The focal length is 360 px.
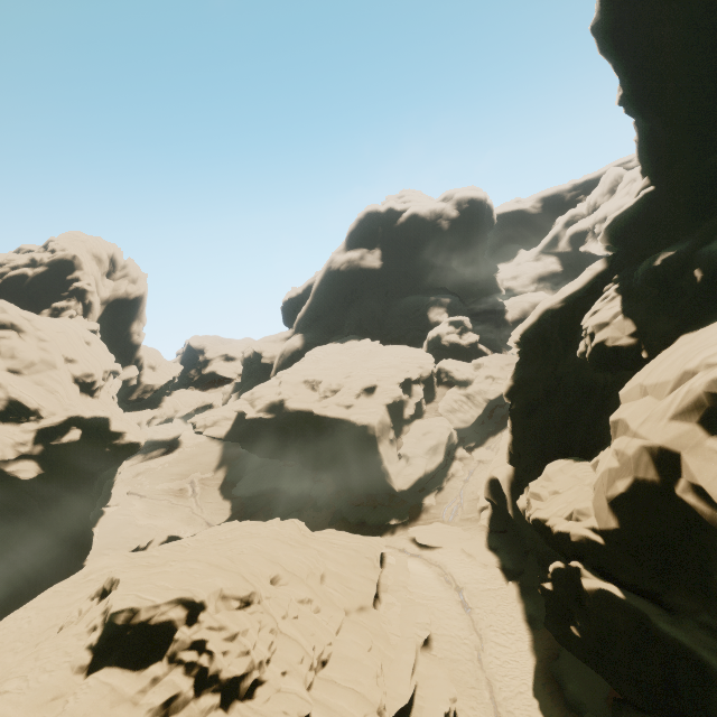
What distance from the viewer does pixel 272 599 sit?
19.0 meters

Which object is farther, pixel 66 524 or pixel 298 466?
pixel 298 466

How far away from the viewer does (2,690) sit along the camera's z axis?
1259 cm

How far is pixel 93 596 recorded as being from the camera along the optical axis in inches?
724

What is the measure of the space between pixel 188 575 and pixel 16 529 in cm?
3306

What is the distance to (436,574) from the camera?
2905 cm

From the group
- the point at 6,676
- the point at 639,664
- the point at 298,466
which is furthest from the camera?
the point at 298,466

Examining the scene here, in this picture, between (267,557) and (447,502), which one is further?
(447,502)

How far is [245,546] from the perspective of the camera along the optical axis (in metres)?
23.1

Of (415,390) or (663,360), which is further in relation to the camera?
(415,390)

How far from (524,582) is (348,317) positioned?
57.6 metres

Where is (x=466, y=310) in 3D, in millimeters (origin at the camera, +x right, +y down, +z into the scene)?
(21656, -9538, 71812)

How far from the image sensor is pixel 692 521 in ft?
35.8

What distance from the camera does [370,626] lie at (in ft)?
72.6

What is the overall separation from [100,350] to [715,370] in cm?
6710

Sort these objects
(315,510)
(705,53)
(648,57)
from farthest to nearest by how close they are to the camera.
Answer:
(315,510) → (648,57) → (705,53)

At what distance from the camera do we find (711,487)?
10.2 meters

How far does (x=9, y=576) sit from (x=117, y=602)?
3331cm

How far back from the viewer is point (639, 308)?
1778 centimetres

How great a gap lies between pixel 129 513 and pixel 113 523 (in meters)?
2.72

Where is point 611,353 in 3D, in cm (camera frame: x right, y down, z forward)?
(1271, -25, 1803)

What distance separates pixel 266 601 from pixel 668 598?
55.9ft

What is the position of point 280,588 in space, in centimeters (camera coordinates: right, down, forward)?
(-446, 1318, 2053)
